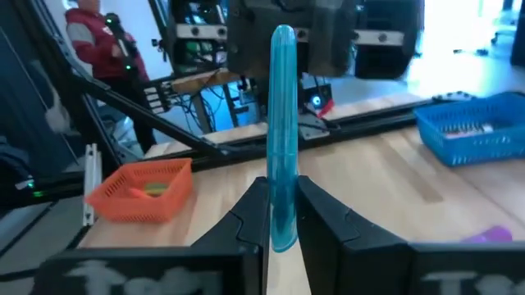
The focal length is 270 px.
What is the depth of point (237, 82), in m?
1.502
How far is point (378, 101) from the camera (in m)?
0.636
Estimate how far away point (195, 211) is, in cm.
43.7
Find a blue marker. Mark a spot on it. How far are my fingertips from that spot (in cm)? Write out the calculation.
Where the fingertips would meet: pixel (286, 191), depth ≈ 10.9 cm
Blue marker: pixel (281, 144), depth ≈ 10.1 cm
Ahead = object depth − fingertip depth = 10.1 − 10.9 = -0.8 cm
Right of the fingertips ≈ -0.3 cm
Down from the fingertips ≈ -1.9 cm
Distance = √(ahead² + right² + down²) = √((-0.8)² + (-0.3)² + (-1.9)²) = 2.1 cm
